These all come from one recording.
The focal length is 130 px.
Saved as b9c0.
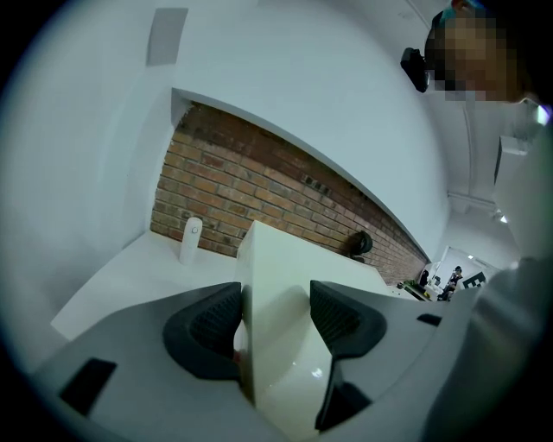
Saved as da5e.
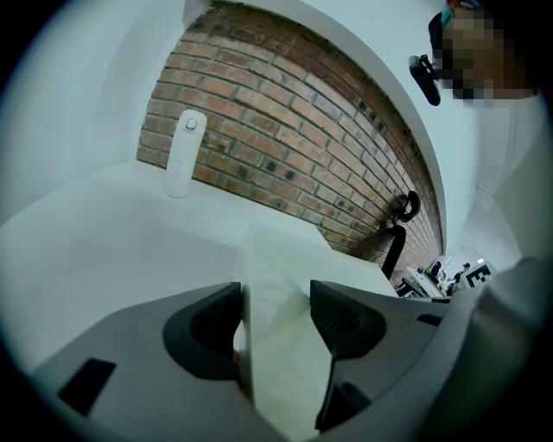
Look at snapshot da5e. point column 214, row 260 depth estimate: 21.9 centimetres
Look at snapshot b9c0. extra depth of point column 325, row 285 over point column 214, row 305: 2.6 centimetres
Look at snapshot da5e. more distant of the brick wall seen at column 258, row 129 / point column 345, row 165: point column 345, row 165
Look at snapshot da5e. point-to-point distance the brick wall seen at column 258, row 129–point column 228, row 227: 34.2 centimetres
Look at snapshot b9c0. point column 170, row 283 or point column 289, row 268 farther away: point column 170, row 283
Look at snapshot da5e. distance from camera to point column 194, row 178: 43.3 centimetres
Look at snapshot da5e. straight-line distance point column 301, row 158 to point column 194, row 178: 41.3 centimetres
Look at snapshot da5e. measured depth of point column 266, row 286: 9.4 centimetres
